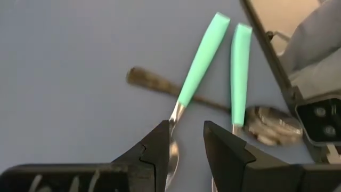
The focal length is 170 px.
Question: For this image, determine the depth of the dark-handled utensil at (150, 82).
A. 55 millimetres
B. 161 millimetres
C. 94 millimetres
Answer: B.

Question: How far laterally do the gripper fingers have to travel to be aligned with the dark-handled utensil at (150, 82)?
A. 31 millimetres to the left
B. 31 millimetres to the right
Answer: A.

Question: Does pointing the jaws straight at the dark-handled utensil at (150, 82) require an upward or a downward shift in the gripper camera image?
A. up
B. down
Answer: A.

